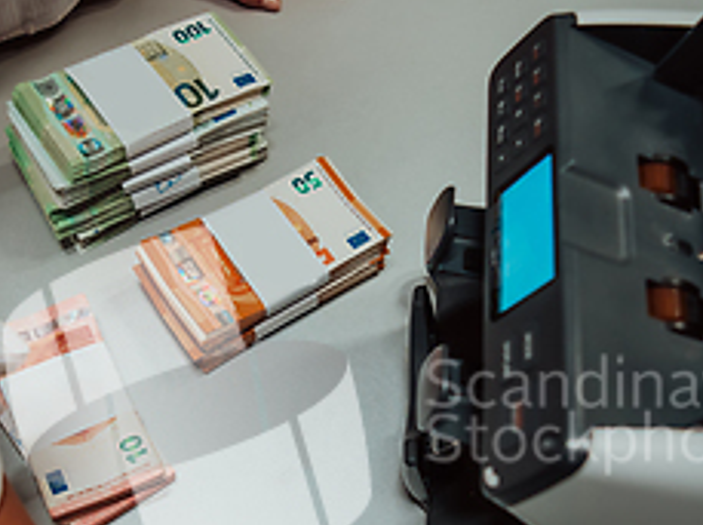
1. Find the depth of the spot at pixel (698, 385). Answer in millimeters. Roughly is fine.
361 millimetres
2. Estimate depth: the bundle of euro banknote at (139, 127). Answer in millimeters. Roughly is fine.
540 millimetres
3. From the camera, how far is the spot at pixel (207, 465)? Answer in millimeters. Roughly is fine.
503 millimetres
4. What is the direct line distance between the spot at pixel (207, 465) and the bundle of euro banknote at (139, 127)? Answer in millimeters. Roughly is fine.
183 millimetres
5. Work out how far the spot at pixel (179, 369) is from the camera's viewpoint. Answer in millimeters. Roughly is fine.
529 millimetres
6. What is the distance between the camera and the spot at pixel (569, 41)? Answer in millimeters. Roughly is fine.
415 millimetres
